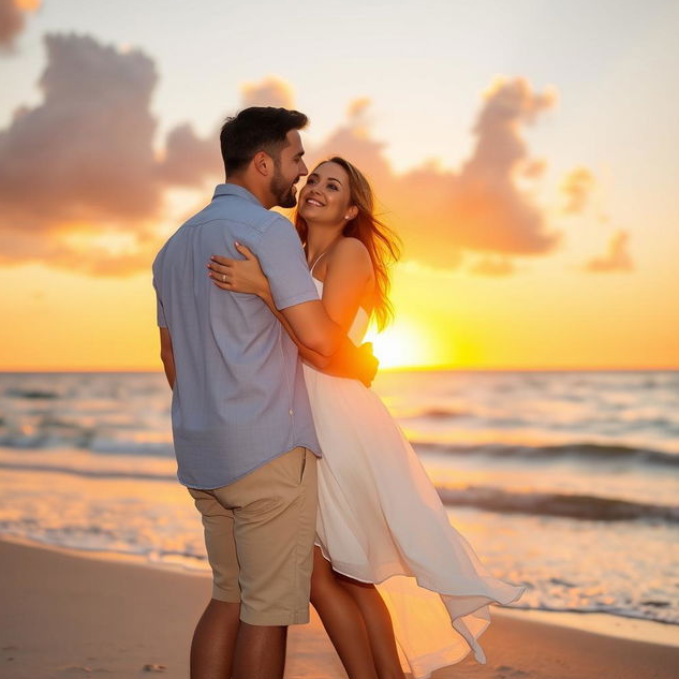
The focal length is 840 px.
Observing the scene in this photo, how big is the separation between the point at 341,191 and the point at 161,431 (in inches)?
831

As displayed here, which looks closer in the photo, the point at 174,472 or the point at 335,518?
the point at 335,518

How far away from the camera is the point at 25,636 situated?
4608 mm

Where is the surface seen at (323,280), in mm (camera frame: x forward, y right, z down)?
(3328, -64, -233)

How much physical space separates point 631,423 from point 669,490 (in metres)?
13.1

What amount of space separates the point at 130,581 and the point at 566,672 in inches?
124

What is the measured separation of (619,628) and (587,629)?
0.75ft

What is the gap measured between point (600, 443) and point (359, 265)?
56.7 ft

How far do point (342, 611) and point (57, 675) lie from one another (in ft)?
5.72

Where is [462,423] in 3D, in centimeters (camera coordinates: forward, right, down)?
(2609, 383, 259)

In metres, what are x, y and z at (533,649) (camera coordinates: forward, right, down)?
(4.74, 1.09, 1.75)

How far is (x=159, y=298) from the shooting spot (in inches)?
114

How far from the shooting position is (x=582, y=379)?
149ft

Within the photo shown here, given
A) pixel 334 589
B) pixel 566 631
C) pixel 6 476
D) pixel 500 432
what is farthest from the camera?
pixel 500 432

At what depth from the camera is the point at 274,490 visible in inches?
103

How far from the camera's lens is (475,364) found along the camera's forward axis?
166ft

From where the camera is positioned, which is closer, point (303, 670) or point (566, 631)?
point (303, 670)

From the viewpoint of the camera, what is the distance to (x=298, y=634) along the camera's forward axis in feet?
16.0

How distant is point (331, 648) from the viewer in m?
4.64

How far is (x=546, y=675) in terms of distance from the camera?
4364mm

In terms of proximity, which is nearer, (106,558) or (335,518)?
(335,518)

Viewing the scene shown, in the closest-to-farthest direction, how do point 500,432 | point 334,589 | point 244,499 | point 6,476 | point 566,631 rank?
point 244,499 → point 334,589 → point 566,631 → point 6,476 → point 500,432

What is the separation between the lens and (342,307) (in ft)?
10.5
